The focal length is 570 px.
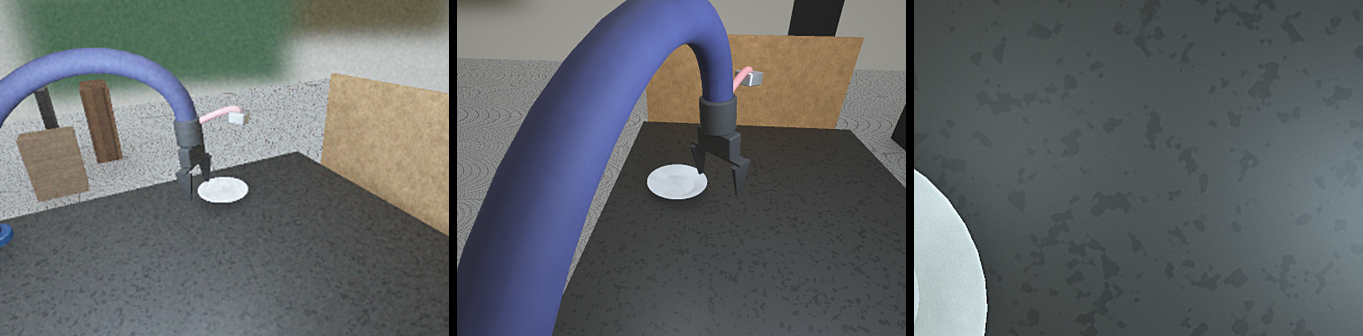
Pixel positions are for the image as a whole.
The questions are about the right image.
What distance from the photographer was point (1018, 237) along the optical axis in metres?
0.257

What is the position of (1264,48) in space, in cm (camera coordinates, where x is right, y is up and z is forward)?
(5.6, 5.3, 26.2)

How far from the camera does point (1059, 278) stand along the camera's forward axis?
26.1cm

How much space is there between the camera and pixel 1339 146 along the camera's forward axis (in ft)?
0.890

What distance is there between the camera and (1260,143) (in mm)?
266

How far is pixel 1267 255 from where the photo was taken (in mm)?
273

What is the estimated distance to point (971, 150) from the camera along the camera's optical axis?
250 mm

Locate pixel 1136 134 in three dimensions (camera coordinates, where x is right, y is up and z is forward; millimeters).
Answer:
(-1, 15, 259)

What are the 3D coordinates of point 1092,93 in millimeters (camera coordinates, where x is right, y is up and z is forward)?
(-20, 33, 254)

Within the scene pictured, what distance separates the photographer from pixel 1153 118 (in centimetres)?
25.9

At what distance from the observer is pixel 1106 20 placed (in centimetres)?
25.1

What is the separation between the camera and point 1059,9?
0.248 metres
